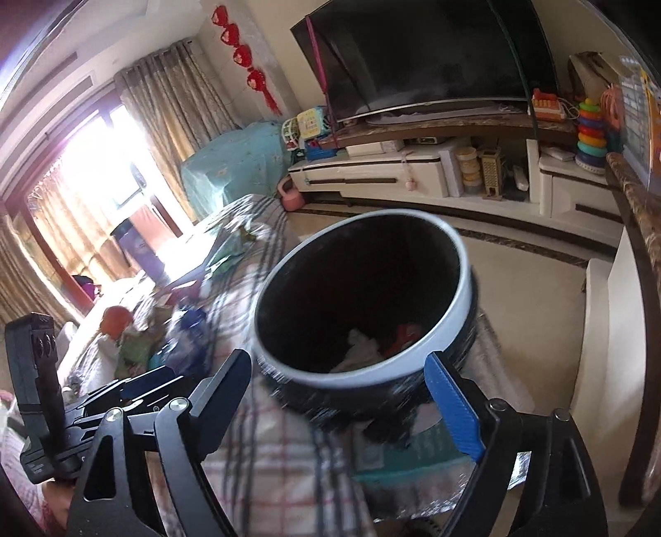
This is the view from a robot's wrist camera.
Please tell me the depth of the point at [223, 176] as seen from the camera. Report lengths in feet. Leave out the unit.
5.3
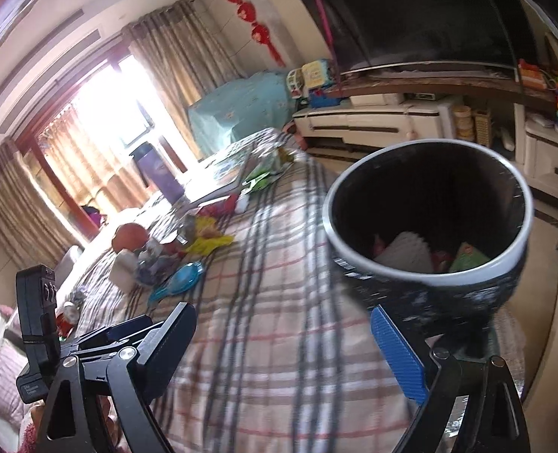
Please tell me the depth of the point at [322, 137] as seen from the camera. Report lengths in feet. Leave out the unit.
5.2
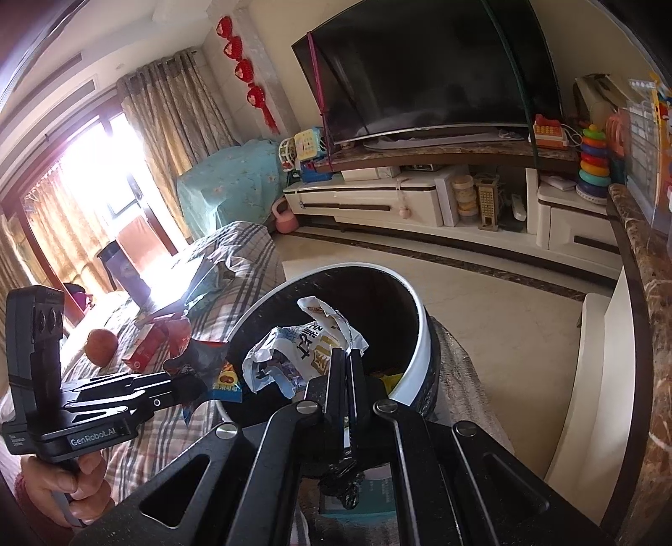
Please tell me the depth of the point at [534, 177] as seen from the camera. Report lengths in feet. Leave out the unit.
2.1
